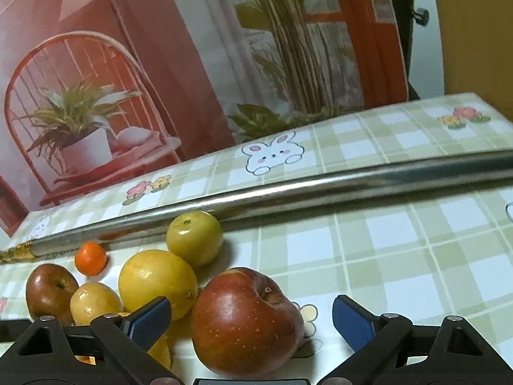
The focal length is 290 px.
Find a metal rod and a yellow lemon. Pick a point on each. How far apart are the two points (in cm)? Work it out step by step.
Metal rod: pixel (340, 187), depth ≈ 22.8 cm
Yellow lemon: pixel (150, 274), depth ≈ 19.1 cm
Difference across the image ≈ 15.4 cm
Depth difference = 22.8 - 19.1 = 3.7 cm
Distance = sqrt(difference across the image^2 + depth difference^2) = sqrt(15.4^2 + 3.7^2) = 15.8 cm
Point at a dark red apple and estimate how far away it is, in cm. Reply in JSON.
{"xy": [50, 286], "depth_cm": 22.5}
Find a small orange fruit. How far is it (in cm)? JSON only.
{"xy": [92, 258], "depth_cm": 28.0}
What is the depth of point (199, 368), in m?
0.181
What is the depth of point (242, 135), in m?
0.596
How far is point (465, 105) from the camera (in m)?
0.297
